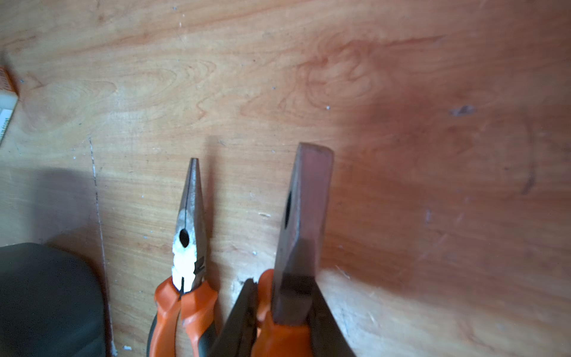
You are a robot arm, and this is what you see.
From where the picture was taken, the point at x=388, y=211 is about 9.4 cm away.
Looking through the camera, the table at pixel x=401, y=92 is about 9.0 cm away.
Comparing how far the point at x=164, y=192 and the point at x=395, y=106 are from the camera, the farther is the point at x=164, y=192.
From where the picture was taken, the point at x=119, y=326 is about 17.3 cm away.
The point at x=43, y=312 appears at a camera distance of 13.7 cm.
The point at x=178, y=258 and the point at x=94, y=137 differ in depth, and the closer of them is the point at x=178, y=258.
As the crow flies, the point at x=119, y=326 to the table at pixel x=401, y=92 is 26.3 cm.
